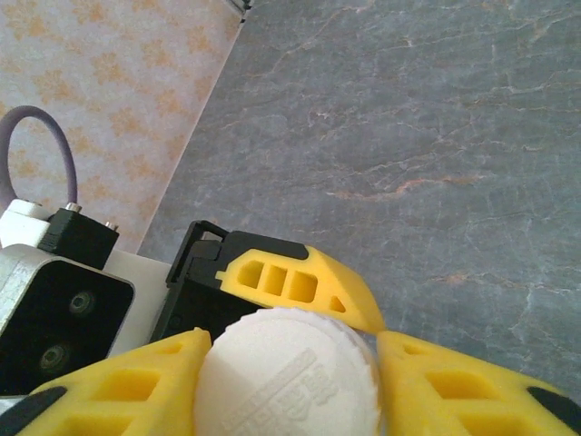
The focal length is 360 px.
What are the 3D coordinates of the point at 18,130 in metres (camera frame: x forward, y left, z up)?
(0.566, 0.444, 0.136)

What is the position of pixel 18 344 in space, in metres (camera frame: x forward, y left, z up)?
(0.108, 0.085, -0.040)

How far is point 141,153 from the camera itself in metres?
0.713

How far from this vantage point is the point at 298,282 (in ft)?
0.433

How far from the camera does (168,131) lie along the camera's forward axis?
2.411 feet

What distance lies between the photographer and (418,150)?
399 mm

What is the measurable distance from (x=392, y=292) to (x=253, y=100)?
39.6cm

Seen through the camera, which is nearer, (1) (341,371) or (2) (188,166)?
(1) (341,371)

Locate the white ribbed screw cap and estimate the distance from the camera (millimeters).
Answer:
(286, 363), 78 millimeters

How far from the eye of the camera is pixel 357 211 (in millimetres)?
426

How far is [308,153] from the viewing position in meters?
0.496

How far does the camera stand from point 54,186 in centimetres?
62.9

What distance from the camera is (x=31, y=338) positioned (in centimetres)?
11.1

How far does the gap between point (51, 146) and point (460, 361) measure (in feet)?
2.338

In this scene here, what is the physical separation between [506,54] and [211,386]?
42.8 centimetres

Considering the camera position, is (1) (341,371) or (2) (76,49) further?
(2) (76,49)

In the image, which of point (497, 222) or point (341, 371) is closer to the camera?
point (341, 371)

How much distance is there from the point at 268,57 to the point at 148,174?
34.7cm
